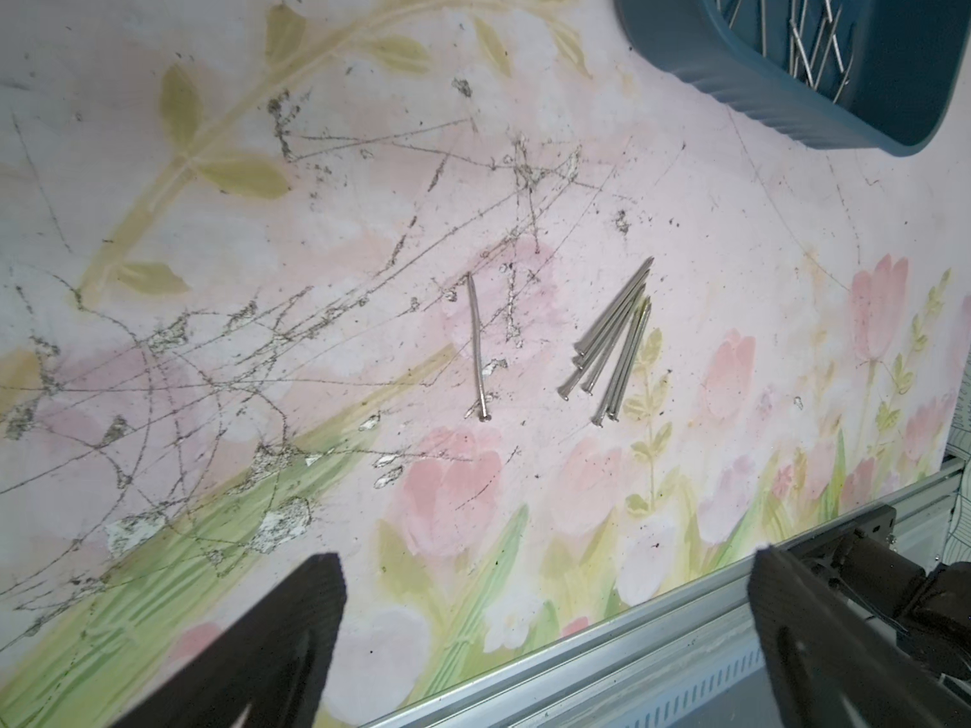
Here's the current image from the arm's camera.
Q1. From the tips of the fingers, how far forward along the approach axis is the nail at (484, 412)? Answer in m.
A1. Roughly 0.13 m.

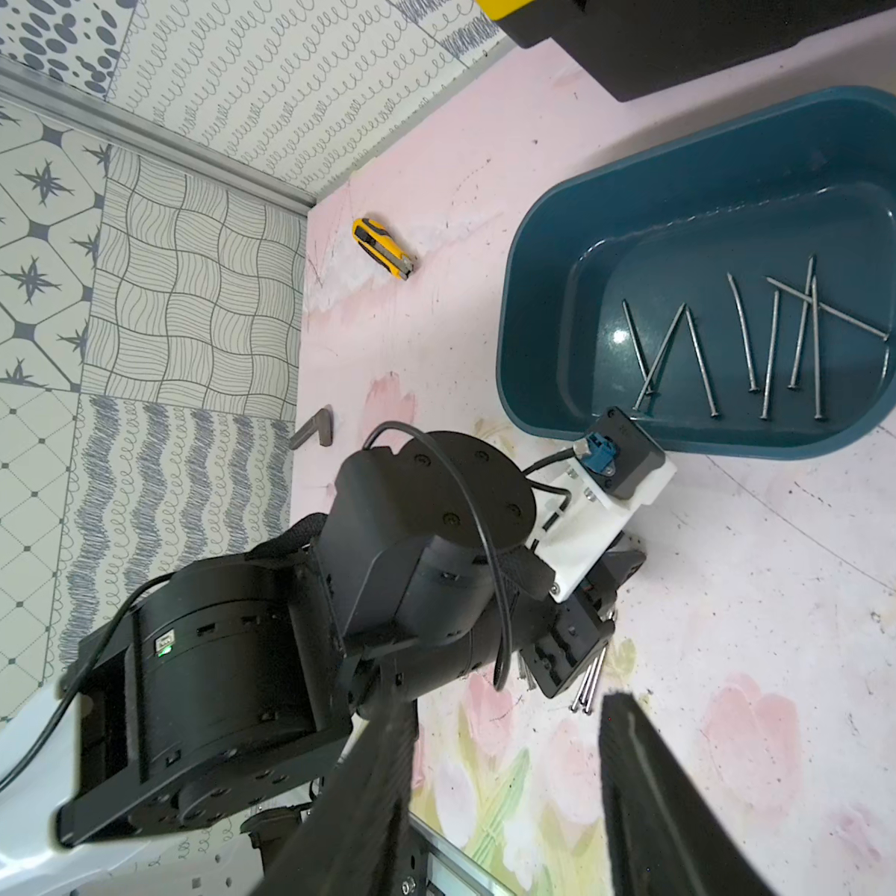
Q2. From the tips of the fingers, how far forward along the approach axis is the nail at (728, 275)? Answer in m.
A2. Roughly 0.27 m.

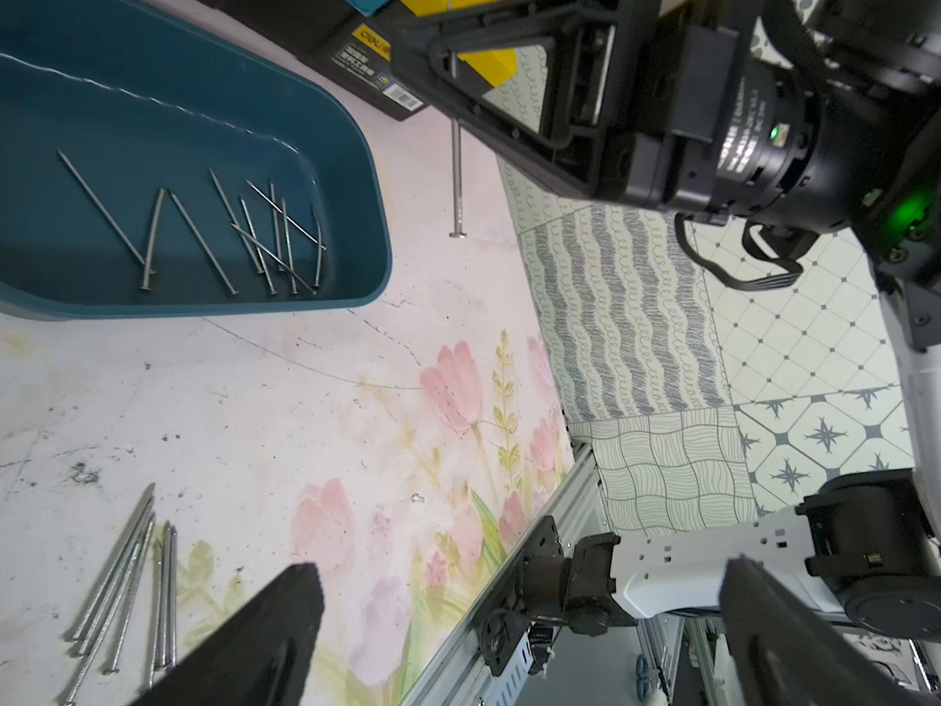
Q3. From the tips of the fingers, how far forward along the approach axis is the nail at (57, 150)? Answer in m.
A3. Roughly 0.20 m.

